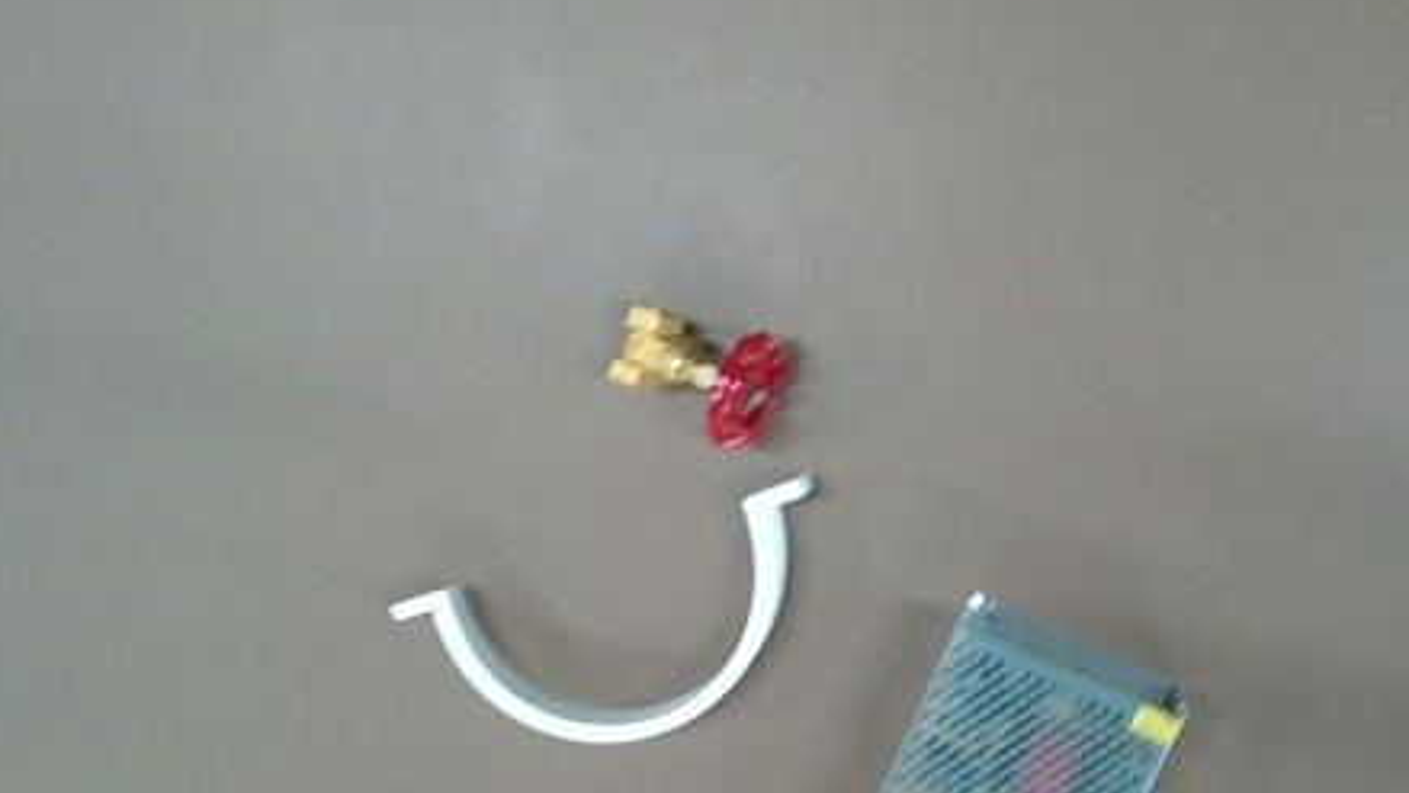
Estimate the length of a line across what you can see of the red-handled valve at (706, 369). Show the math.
True span ≈ 7.3 cm
Edges: (627, 330), (779, 406)
Span in the image = √((779 − 627)² + (406 − 330)²) = 170 px
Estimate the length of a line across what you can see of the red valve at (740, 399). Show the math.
True span ≈ 5.1 cm
Edges: (718, 445), (773, 336)
Span in the image = √((773 − 718)² + (445 − 336)²) = 122 px
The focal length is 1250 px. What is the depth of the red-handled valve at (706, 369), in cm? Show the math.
Distance = focal length × true span ÷ span in the image = 1250 × 7.3 ÷ 170 = 53.7 cm
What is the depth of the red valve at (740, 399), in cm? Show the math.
Distance = focal length × true span ÷ span in the image = 1250 × 5.1 ÷ 122 = 52.3 cm
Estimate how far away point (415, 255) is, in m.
0.565
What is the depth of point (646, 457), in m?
0.566
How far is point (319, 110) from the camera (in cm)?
56.0
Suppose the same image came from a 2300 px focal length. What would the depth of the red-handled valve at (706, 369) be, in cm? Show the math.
Distance = focal length × true span ÷ span in the image = 2300 × 7.3 ÷ 170 = 98.8 cm
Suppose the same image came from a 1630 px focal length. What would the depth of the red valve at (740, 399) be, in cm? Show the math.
Distance = focal length × true span ÷ span in the image = 1630 × 5.1 ÷ 122 = 68.1 cm
